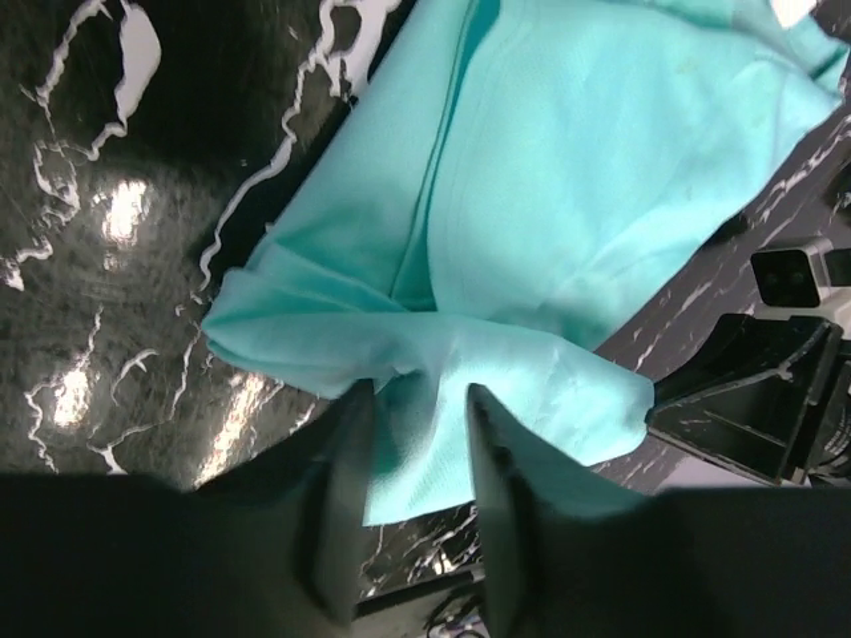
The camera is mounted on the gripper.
What's the straight-line gap from fingertip to the turquoise cloth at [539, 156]? Measure in mm. Return JSON.
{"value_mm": 108}

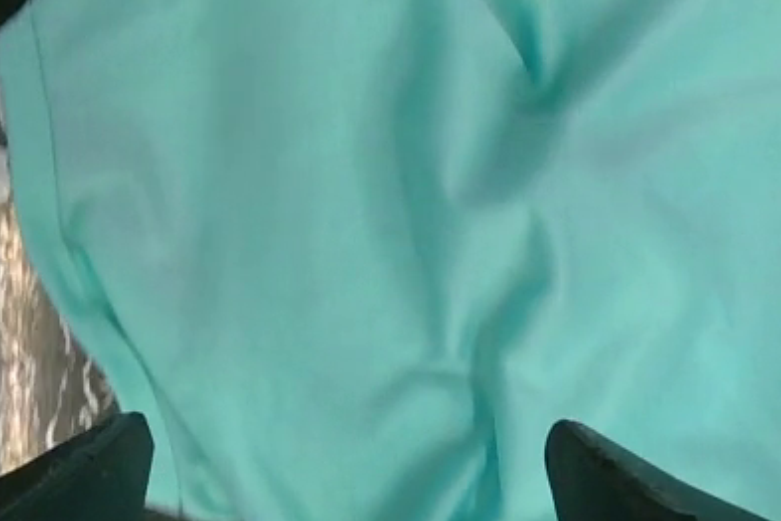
What's the straight-line gap from fingertip to the turquoise t-shirt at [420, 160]? Measure in mm. Return JSON.
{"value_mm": 168}

